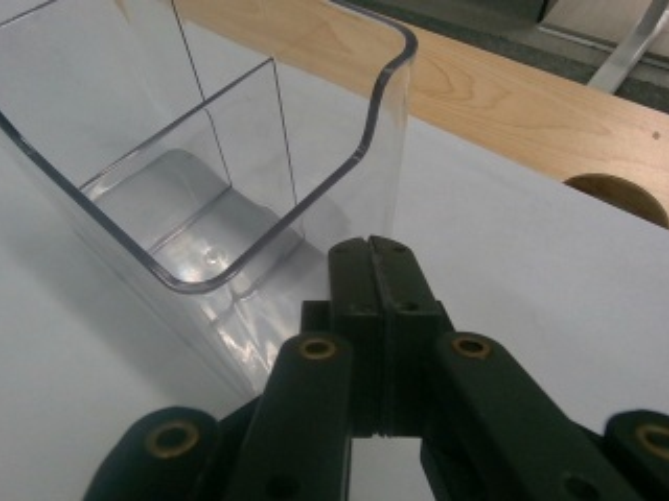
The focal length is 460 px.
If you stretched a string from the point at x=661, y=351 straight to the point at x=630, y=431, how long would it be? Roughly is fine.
12 centimeters
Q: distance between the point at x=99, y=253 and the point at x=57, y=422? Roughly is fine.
6 centimeters
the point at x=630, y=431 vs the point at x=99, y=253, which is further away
the point at x=99, y=253
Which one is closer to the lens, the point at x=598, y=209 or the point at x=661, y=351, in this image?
the point at x=661, y=351
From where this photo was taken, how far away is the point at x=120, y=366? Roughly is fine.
15 centimeters
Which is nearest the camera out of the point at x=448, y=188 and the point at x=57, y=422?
the point at x=57, y=422
